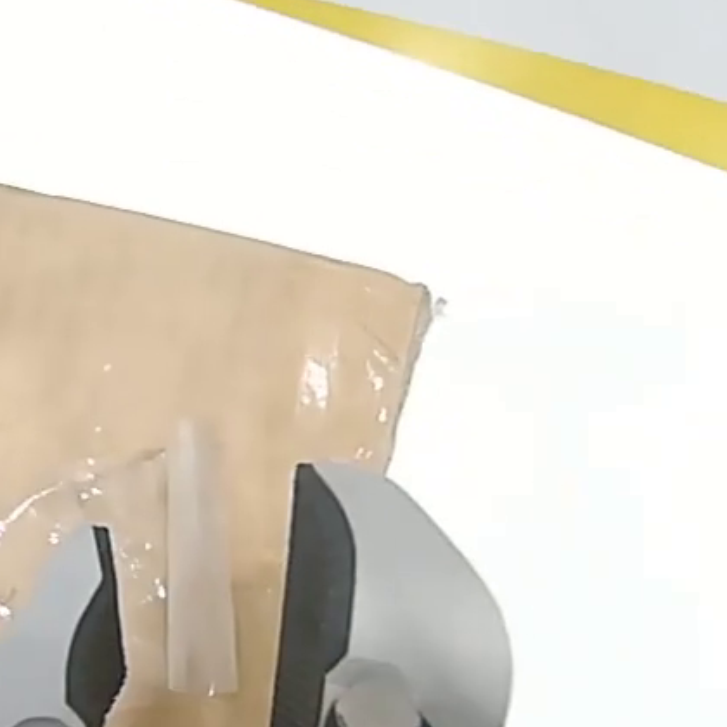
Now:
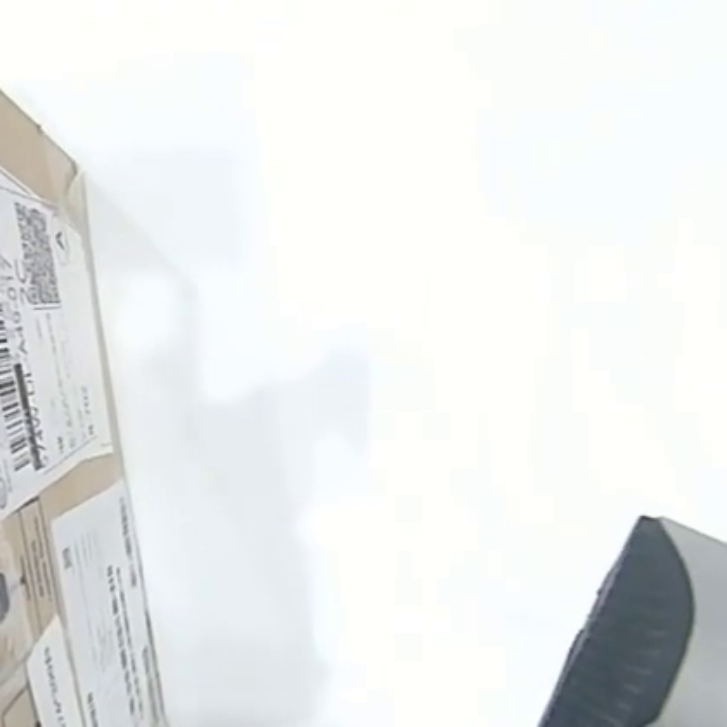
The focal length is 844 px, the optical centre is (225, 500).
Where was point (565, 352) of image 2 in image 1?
[681, 654]
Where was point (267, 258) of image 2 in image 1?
[470, 488]
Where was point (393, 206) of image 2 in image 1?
[590, 486]
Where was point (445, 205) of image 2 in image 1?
[632, 500]
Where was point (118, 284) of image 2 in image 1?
hidden
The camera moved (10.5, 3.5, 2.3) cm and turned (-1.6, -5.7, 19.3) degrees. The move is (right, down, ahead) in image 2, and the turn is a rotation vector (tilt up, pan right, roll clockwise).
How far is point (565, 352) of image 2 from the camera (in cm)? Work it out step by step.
Same point in image 1: (681, 654)
Lens distortion: too large to triangulate
Depth by eye ≈ 29.3 cm
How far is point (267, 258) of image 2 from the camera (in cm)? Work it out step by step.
Same point in image 1: (470, 488)
Lens distortion: small
Corrected for the turn = (470, 488) rotated by (1.6, 5.7, -19.3) degrees = (540, 366)
Parallax in x = 540 − 267 = 273 px
Pixels from centre = 540 − 225 = 315 px
Depth = (focal length × move right − pixels from centre × move ahead) / parallax = (844 × 10.5 − 315 × 2.3) / 273 = (8862 − 724.5) / 273 = 8137.5 / 273 = 29.8 cm
